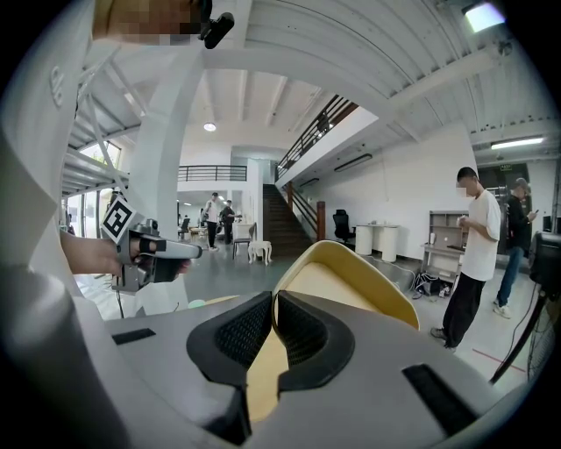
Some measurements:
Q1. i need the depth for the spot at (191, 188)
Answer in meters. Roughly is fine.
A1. ~5.42 m.

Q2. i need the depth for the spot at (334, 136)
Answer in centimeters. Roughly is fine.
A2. ~246 cm.

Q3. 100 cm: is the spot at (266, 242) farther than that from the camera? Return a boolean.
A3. True

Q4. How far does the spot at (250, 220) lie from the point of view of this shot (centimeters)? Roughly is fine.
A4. ~347 cm.

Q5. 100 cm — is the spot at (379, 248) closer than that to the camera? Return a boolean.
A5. False

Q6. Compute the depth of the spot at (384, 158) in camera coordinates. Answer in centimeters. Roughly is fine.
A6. ~256 cm.

